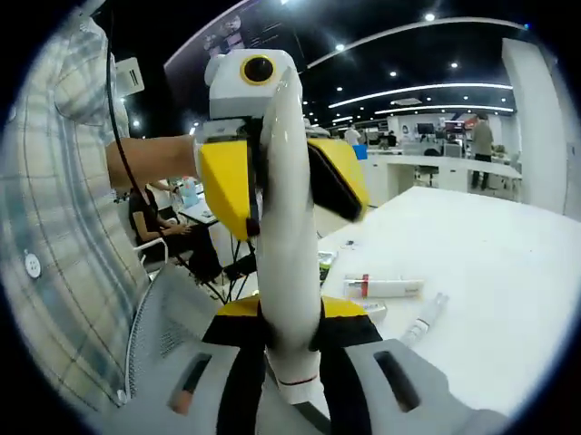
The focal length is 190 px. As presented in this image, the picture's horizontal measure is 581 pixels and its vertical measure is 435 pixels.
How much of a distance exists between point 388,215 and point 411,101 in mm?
5752

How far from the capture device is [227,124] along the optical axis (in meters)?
0.124

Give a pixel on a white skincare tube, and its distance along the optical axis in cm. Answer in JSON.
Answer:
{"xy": [288, 245], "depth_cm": 7.6}

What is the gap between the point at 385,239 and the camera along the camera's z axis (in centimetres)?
52.4

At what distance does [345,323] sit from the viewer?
73 millimetres

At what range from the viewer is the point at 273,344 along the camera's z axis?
0.267 ft

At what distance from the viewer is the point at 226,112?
126 mm

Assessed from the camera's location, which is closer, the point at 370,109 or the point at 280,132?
the point at 280,132

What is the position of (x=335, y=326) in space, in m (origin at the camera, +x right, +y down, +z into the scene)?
(0.019, 0.049, 0.072)

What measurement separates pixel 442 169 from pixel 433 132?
3176 millimetres

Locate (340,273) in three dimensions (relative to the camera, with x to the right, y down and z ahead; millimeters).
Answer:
(113, 138, 426)

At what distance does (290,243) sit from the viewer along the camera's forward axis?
0.251 feet

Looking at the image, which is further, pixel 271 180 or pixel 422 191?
pixel 422 191

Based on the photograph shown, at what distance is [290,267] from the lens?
0.077 meters

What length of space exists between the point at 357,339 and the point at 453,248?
52.6cm

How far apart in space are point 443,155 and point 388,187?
6.733 ft

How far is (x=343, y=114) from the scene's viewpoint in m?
5.456

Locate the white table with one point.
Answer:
[490,272]

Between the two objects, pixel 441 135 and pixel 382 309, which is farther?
pixel 441 135
